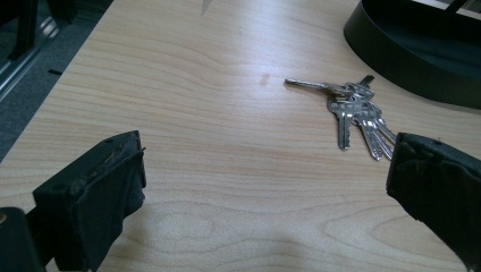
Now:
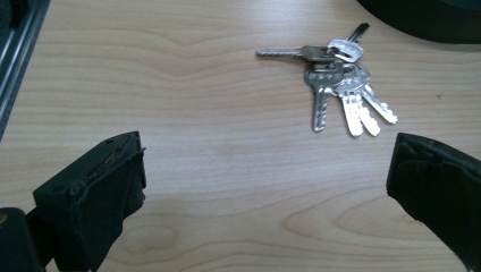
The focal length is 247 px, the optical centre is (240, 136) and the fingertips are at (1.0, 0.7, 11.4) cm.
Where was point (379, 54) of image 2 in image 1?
[385, 99]
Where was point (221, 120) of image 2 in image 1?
[257, 127]
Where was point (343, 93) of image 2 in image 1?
[362, 122]
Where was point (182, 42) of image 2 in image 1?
[220, 61]
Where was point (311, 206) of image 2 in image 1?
[346, 215]
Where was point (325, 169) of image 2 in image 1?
[354, 183]
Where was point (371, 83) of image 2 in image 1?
[383, 118]
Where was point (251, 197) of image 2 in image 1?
[287, 199]
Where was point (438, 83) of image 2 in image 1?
[436, 128]
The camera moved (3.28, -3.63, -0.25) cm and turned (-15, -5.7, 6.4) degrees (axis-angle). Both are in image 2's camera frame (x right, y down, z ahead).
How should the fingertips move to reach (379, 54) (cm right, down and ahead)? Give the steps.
In image 1: (385, 99)
Lens distortion: small
Corrected for the turn = (385, 99) rotated by (15, 5.7, -6.4) degrees = (426, 2)
Shift in y = 2 - 54 = -52 px
Pixels from centre = 2 - 136 = -134 px
Depth = (focal length * move down - pixels from centre * move ahead) / shift = (247 * (-3.63) - (-134) * (-0.25)) / (-52) = (-896.61 - 33.5) / (-52) = -930.11 / (-52) = 17.9 cm
Right of the camera = (x - centre x) * depth / focal length = (379 - 240) * 17.9 / 247 = 10.1 cm
Down from the camera = (y - centre y) * depth / focal length = (54 - 136) * 17.9 / 247 = -5.9 cm
Offset = (right, down, depth) - fingertips = (10.1, -5.9, 17.9) - (1.0, 0.7, 11.4) = (9.1, -6.6, 6.5) cm
Would the fingertips close on that exact spot? no
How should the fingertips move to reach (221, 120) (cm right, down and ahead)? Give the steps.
In image 1: (257, 127)
Lens distortion: small
Corrected for the turn = (257, 127) rotated by (15, 5.7, -6.4) degrees = (278, 56)
Shift in y = 56 - 120 = -64 px
Pixels from centre = 56 - 136 = -80 px
Depth = (focal length * move down - pixels from centre * move ahead) / shift = (247 * (-3.63) - (-80) * (-0.25)) / (-64) = (-896.61 - 20) / (-64) = -916.61 / (-64) = 14.3 cm
Right of the camera = (x - centre x) * depth / focal length = (221 - 240) * 14.3 / 247 = -1.1 cm
Down from the camera = (y - centre y) * depth / focal length = (120 - 136) * 14.3 / 247 = -0.9 cm
Offset = (right, down, depth) - fingertips = (-1.1, -0.9, 14.3) - (1.0, 0.7, 11.4) = (-2.1, -1.6, 2.9) cm
Would the fingertips close on that exact spot? no
